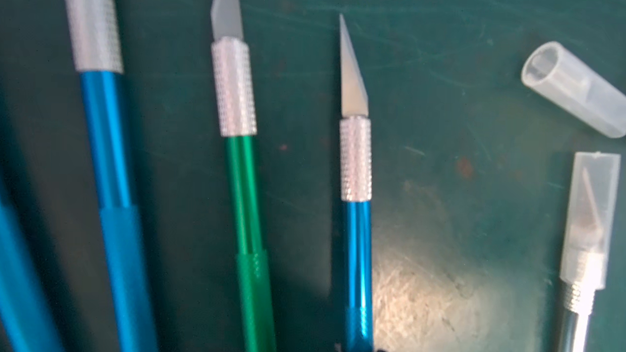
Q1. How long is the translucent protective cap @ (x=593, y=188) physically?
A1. about 0.041 m

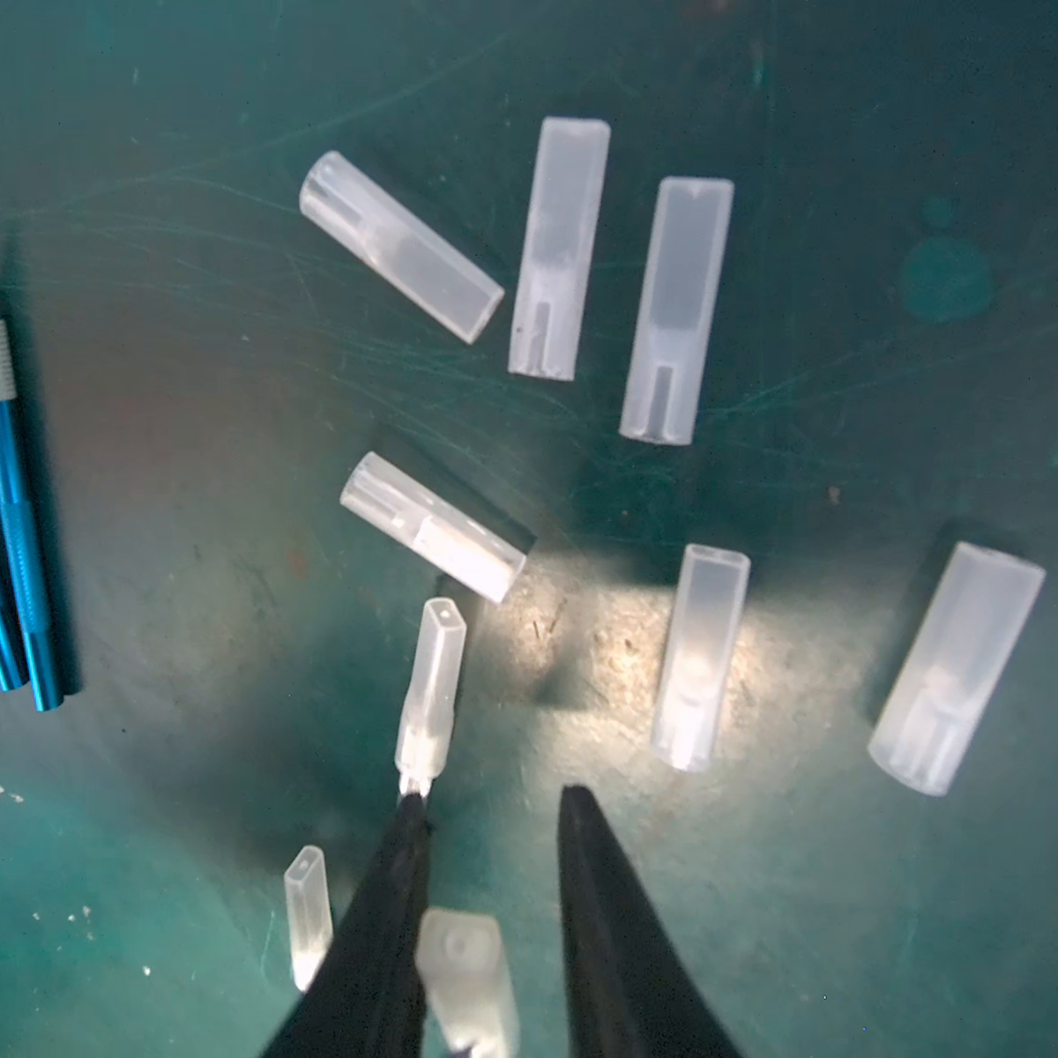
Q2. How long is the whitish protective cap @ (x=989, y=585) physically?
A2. about 0.041 m

